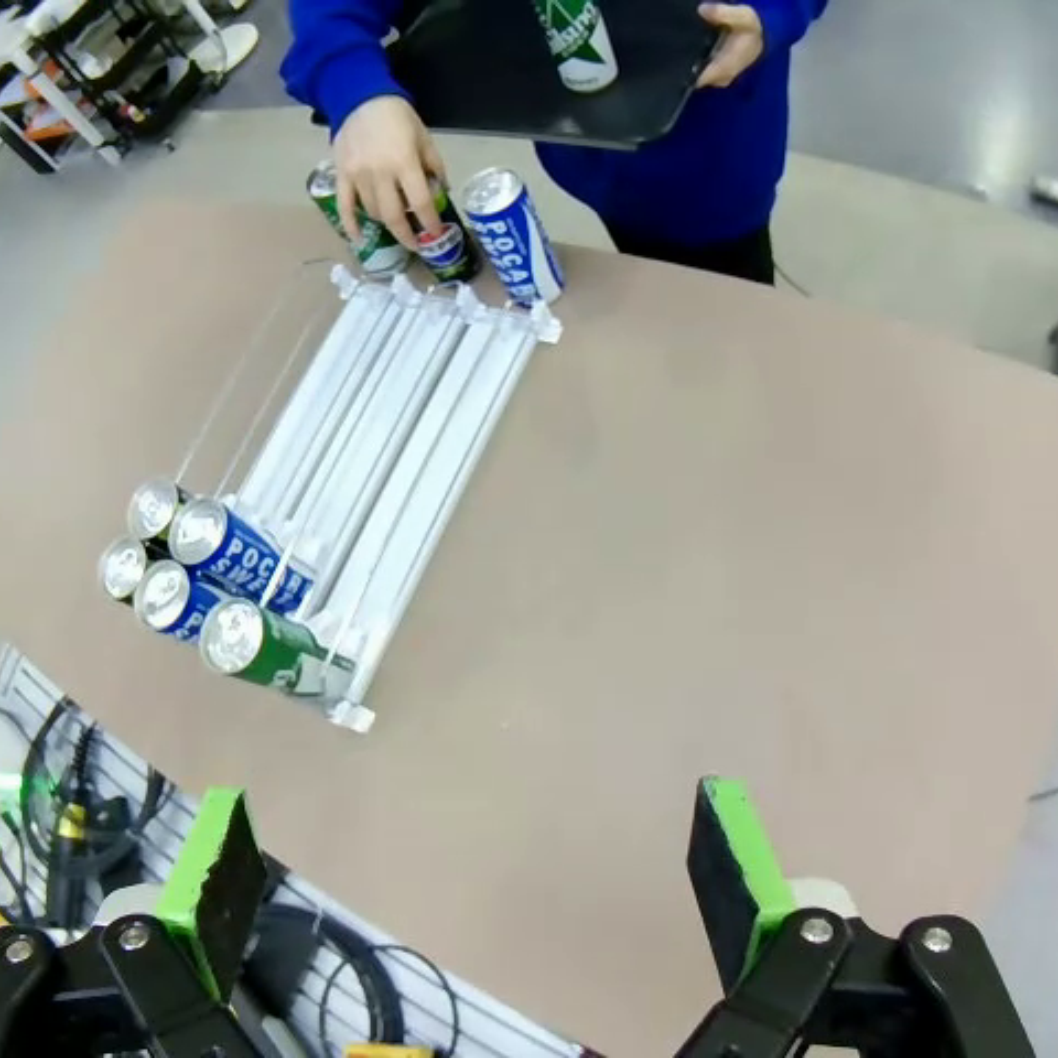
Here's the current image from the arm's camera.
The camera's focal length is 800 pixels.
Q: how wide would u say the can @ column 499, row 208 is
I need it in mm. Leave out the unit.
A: 50
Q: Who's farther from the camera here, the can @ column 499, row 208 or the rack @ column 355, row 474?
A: rack
